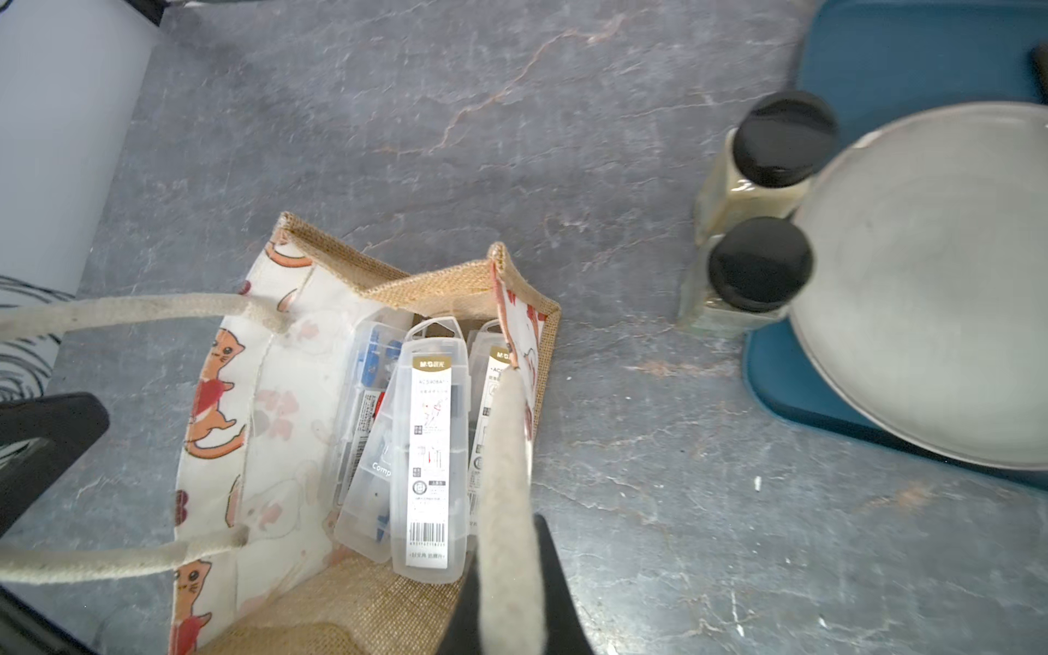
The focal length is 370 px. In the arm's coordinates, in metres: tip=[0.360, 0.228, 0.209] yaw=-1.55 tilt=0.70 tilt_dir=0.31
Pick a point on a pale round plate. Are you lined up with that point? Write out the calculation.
Pale round plate: pixel (918, 312)
Going straight down, the gripper lands at: (577, 451)
Offset right in the picture ≈ 0.218 m
Offset up in the picture ≈ 0.086 m
Picture right, in the arm's axes = (cos(yaw), sin(yaw)) = (cos(-1.55), sin(-1.55)) = (0.021, -1.000)
Picture up, in the arm's axes = (-sin(yaw), cos(yaw)) = (1.000, 0.021)
Move = offset right × picture right + offset up × picture up = 0.218 × (0.021, -1.000) + 0.086 × (1.000, 0.021) = (0.091, -0.216) m
New position = tip + move = (0.360, 0.228) + (0.091, -0.216) = (0.451, 0.012) m
Distance to move = √(0.091² + (-0.216)²) = 0.234 m
Lined up (within 0.02 m)? 0.234 ≥ 0.02, so no
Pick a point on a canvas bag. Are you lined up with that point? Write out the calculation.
Canvas bag: pixel (252, 544)
Going straight down, the gripper lands at: (577, 451)
Offset right in the picture ≈ -0.161 m
Offset up in the picture ≈ -0.037 m
Picture right, in the arm's axes = (cos(yaw), sin(yaw)) = (cos(-1.55), sin(-1.55)) = (0.021, -1.000)
Picture up, in the arm's axes = (-sin(yaw), cos(yaw)) = (1.000, 0.021)
Move = offset right × picture right + offset up × picture up = -0.161 × (0.021, -1.000) + (-0.037) × (1.000, 0.021) = (-0.040, 0.160) m
New position = tip + move = (0.360, 0.228) + (-0.040, 0.160) = (0.320, 0.388) m
Distance to move = √((-0.040)² + 0.160²) = 0.165 m
Lined up (within 0.02 m)? 0.165 ≥ 0.02, so no
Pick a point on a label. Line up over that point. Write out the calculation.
Label: pixel (431, 367)
Going straight down, the gripper lands at: (577, 451)
Offset right in the picture ≈ -0.076 m
Offset up in the picture ≈ 0.052 m
Picture right, in the arm's axes = (cos(yaw), sin(yaw)) = (cos(-1.55), sin(-1.55)) = (0.021, -1.000)
Picture up, in the arm's axes = (-sin(yaw), cos(yaw)) = (1.000, 0.021)
Move = offset right × picture right + offset up × picture up = -0.076 × (0.021, -1.000) + 0.052 × (1.000, 0.021) = (0.050, 0.077) m
New position = tip + move = (0.360, 0.228) + (0.050, 0.077) = (0.410, 0.305) m
Distance to move = √(0.050² + 0.077²) = 0.092 m
Already lined up (within 0.02 m)? 0.092 ≥ 0.02, so no
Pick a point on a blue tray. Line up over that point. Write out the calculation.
Blue tray: pixel (900, 58)
Going straight down, the gripper lands at: (577, 451)
Offset right in the picture ≈ 0.236 m
Offset up in the picture ≈ 0.258 m
Picture right, in the arm's axes = (cos(yaw), sin(yaw)) = (cos(-1.55), sin(-1.55)) = (0.021, -1.000)
Picture up, in the arm's axes = (-sin(yaw), cos(yaw)) = (1.000, 0.021)
Move = offset right × picture right + offset up × picture up = 0.236 × (0.021, -1.000) + 0.258 × (1.000, 0.021) = (0.263, -0.231) m
New position = tip + move = (0.360, 0.228) + (0.263, -0.231) = (0.623, -0.003) m
Distance to move = √(0.263² + (-0.231)²) = 0.350 m
Already lined up (within 0.02 m)? 0.350 ≥ 0.02, so no
